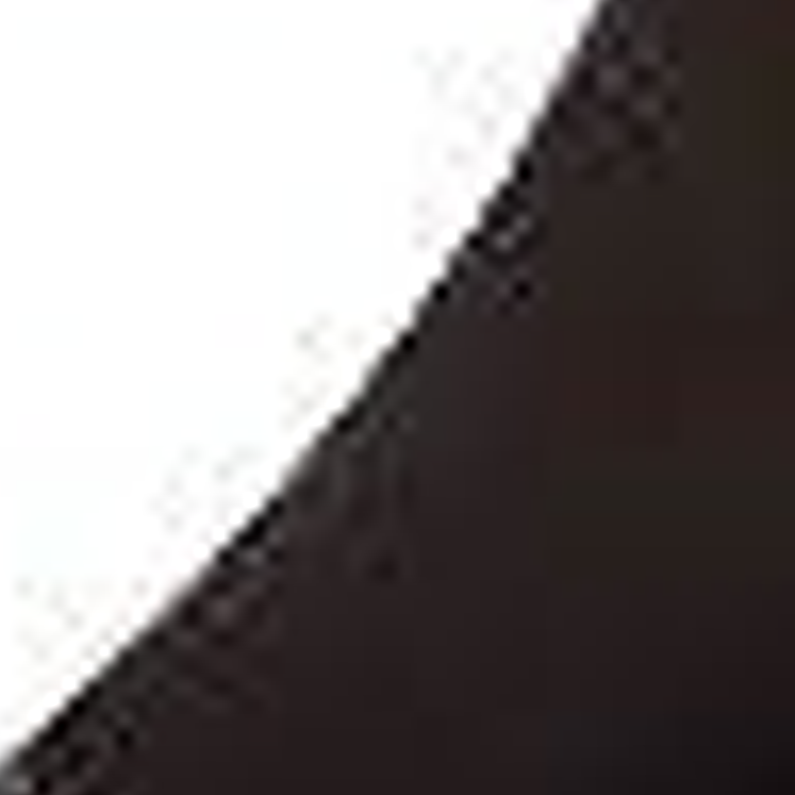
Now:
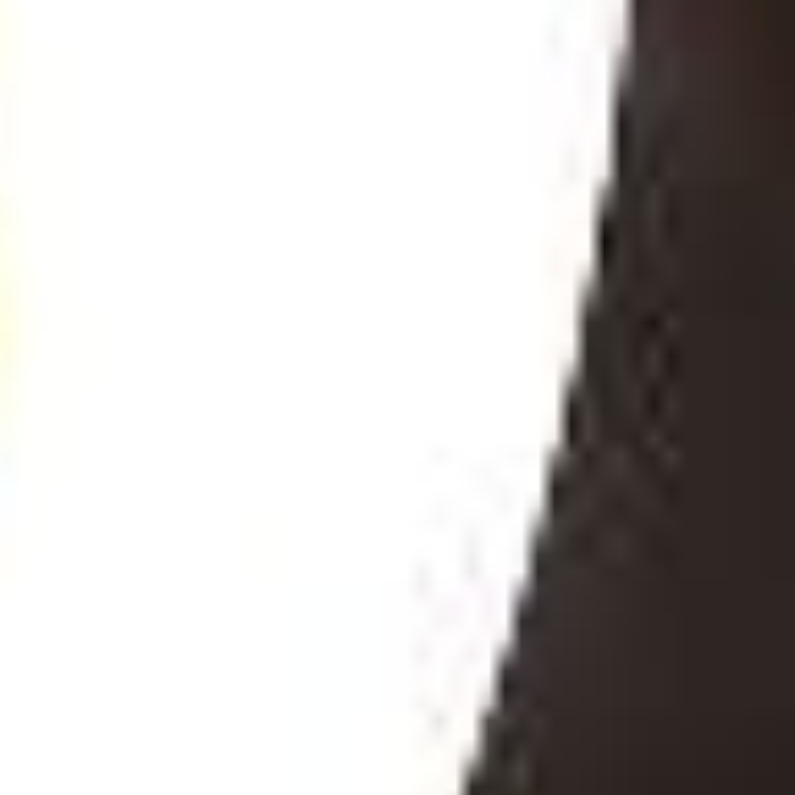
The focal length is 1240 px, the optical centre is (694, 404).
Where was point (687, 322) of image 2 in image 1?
[679, 136]
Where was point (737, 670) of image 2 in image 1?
[681, 439]
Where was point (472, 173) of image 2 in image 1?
out of view
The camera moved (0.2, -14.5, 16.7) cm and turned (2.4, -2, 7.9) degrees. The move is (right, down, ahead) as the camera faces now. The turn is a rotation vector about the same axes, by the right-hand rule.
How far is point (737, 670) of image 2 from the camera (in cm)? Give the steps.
Match in image 1: (681, 439)
Lens distortion: small
Without the rotation = (681, 439) rotated by (-2.4, 2, -7.9) degrees = (733, 489)
Parallax in y = 489 - 670 = -181 px
Pixels from centre = 489 - 404 = 85 px
Depth = (focal length × move down - pixels from centre × move ahead) / parallax = (1240 × (-14.5) - 85 × 16.7) / (-181) = (-17980 - 1419.5) / (-181) = -19399.5 / (-181) = 107.2 cm
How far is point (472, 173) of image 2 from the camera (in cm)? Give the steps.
Match in image 1: out of view, so can't triangulate
Depth ≈ 20.7 cm
